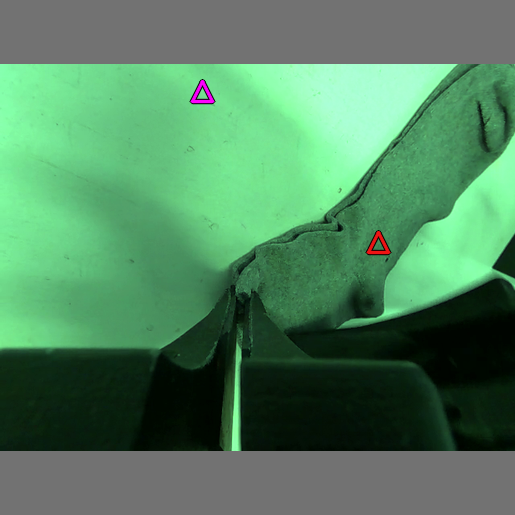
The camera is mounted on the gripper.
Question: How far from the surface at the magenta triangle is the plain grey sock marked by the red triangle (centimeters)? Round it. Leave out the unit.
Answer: 14

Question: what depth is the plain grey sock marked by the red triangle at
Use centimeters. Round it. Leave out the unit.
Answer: 20

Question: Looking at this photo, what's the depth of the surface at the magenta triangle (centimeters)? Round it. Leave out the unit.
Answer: 11

